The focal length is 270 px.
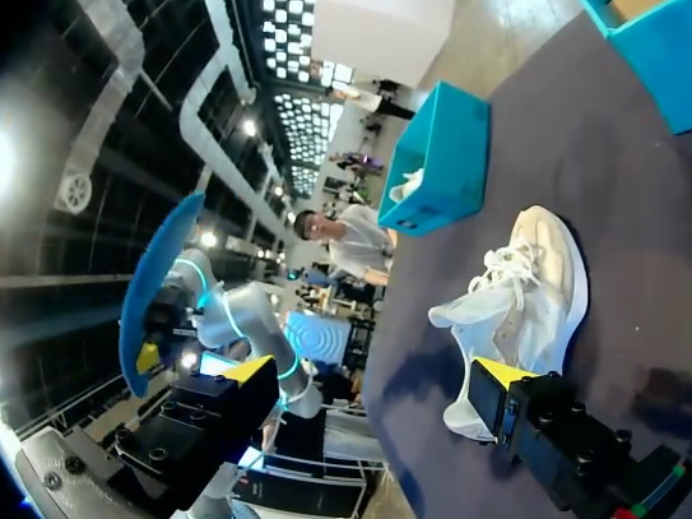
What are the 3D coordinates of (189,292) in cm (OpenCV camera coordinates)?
(-27.0, 5.5, 40.1)

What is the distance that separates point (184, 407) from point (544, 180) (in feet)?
1.483

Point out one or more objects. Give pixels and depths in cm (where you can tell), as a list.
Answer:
- insole (140, 293)
- shoe (523, 296): 21.0 cm

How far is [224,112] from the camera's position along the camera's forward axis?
5.494 meters

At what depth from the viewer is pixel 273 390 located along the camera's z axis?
0.115 m

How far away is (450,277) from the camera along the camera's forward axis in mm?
548

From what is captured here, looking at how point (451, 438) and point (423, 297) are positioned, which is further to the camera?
point (423, 297)

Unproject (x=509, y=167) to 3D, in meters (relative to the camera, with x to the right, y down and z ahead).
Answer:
(0.295, -0.172, 0.406)

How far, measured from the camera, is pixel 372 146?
697.0cm

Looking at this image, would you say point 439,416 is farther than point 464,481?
Yes

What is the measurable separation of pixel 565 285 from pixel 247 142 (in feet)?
26.390

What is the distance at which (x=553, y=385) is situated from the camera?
0.058 meters

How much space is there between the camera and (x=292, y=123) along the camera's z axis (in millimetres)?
6991

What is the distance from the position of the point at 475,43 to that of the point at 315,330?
172.21 inches

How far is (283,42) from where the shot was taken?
4.742m

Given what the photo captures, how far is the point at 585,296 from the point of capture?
0.645 ft

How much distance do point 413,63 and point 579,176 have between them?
19.260 ft

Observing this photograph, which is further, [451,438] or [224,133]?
[224,133]
